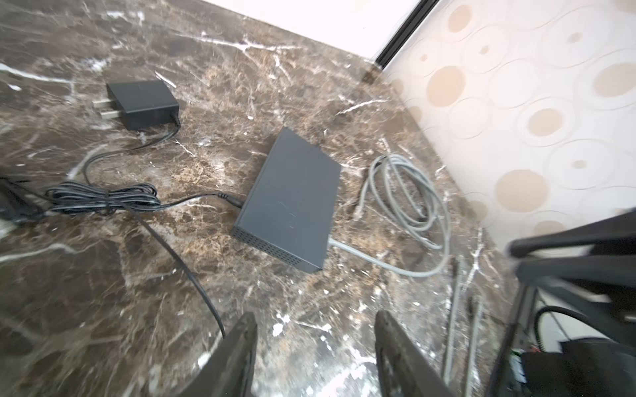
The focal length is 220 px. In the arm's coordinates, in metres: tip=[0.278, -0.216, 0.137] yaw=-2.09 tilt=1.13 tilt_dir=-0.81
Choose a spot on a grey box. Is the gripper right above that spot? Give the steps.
Grey box: pixel (283, 221)
Spot straight below the gripper: (230, 342)
Error right in the image ≈ 0.030 m
Error up in the image ≈ 0.103 m
Image right, in the arm's axes = (cos(yaw), sin(yaw)) = (cos(-2.09), sin(-2.09)) = (-0.496, -0.868)
Image up, in the arm's axes = (-sin(yaw), cos(yaw)) = (0.868, -0.496)
Move = error right · image right + error up · image up = 0.030 · (-0.496, -0.868) + 0.103 · (0.868, -0.496) = (0.075, -0.077) m
Target = tip + move = (0.278, -0.216) + (0.075, -0.077) = (0.353, -0.293) m
Distance to move = √(0.075² + (-0.077)²) = 0.107 m
Lined up (within 0.02 m)? 0.107 ≥ 0.02, so no
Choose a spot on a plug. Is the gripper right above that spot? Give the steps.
Plug: pixel (142, 102)
Spot straight below the gripper: (230, 342)
Error right in the image ≈ -0.125 m
Error up in the image ≈ 0.182 m
Image right, in the arm's axes = (cos(yaw), sin(yaw)) = (cos(-2.09), sin(-2.09)) = (-0.496, -0.868)
Image up, in the arm's axes = (-sin(yaw), cos(yaw)) = (0.868, -0.496)
Move = error right · image right + error up · image up = -0.125 · (-0.496, -0.868) + 0.182 · (0.868, -0.496) = (0.220, 0.018) m
Target = tip + move = (0.278, -0.216) + (0.220, 0.018) = (0.498, -0.198) m
Distance to move = √(0.220² + 0.018²) = 0.221 m
Lined up (within 0.02 m)? 0.221 ≥ 0.02, so no
